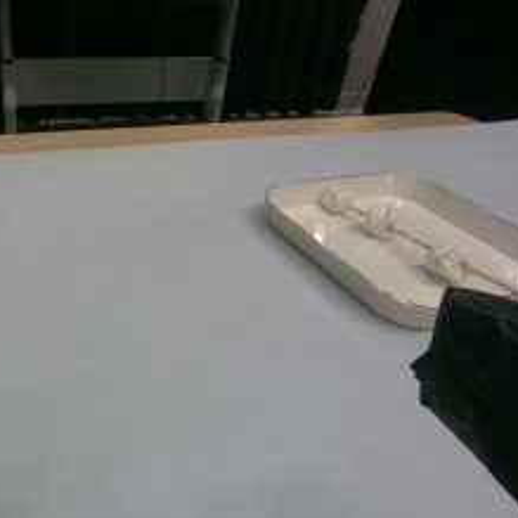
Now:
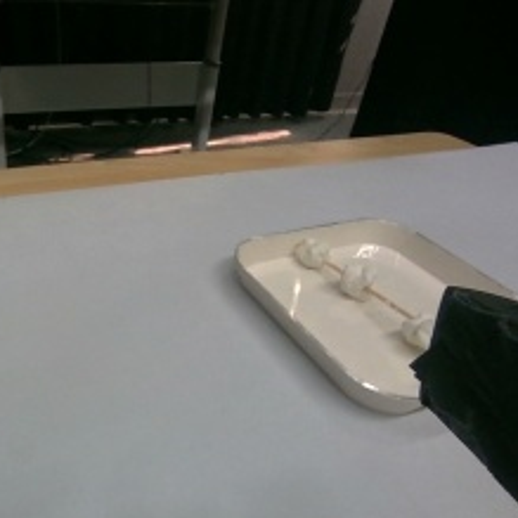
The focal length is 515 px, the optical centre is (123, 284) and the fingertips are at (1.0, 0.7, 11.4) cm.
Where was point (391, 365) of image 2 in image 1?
[415, 288]
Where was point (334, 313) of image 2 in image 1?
[361, 250]
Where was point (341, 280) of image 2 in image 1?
[366, 222]
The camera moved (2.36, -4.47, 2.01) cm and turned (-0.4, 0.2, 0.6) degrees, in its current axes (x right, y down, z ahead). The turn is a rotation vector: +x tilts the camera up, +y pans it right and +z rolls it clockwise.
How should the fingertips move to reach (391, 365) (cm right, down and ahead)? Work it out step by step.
Match in image 1: (415, 288)
Lens distortion: small
With the camera's turn undone = (415, 288) rotated by (0.4, -0.2, -0.6) degrees = (413, 281)
Shift in y = 281 - 365 = -84 px
Pixels from centre = 281 - 284 = -3 px
Depth = (focal length * move down - pixels from centre * move ahead) / shift = (515 * (-4.47) - (-3) * 2.01) / (-84) = (-2302.05 - (-6.03)) / (-84) = -2296.02 / (-84) = 27.3 cm
Right of the camera = (x - centre x) * depth / focal length = (391 - 123) * 27.3 / 515 = 14.2 cm
Down from the camera = (y - centre y) * depth / focal length = (365 - 284) * 27.3 / 515 = 4.3 cm
From the fingertips = (right, down, depth) - fingertips = (14.2, 4.3, 27.3) - (1.0, 0.7, 11.4) = (13.2, 3.6, 15.9) cm
Between the fingers? no
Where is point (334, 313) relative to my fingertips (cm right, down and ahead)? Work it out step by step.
Match in image 1: (361, 250)
Lens distortion: small
With the camera's turn undone = (361, 250) rotated by (0.4, -0.2, -0.6) degrees = (359, 244)
Shift in y = 244 - 313 = -69 px
Pixels from centre = 244 - 284 = -40 px
Depth = (focal length * move down - pixels from centre * move ahead) / shift = (515 * (-4.47) - (-40) * 2.01) / (-69) = (-2302.05 - (-80.4)) / (-69) = -2221.65 / (-69) = 32.2 cm
Right of the camera = (x - centre x) * depth / focal length = (334 - 123) * 32.2 / 515 = 13.2 cm
Down from the camera = (y - centre y) * depth / focal length = (313 - 284) * 32.2 / 515 = 1.8 cm
From the fingertips = (right, down, depth) - fingertips = (13.2, 1.8, 32.2) - (1.0, 0.7, 11.4) = (12.2, 1.1, 20.8) cm
Between the fingers? no
